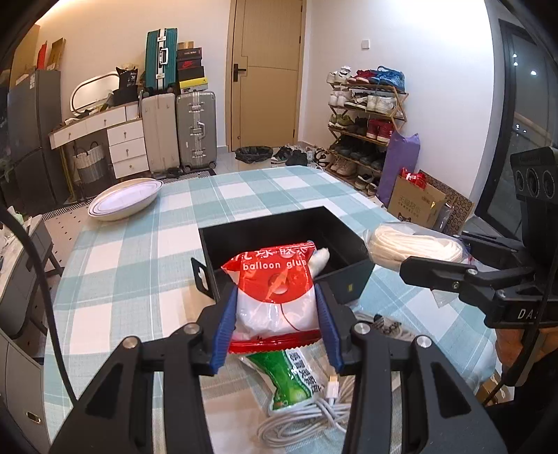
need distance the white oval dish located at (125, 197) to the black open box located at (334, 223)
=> 490 mm
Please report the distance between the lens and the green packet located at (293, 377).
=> 168 mm
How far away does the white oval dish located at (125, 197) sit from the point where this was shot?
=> 436 mm
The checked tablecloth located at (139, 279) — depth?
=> 258 mm
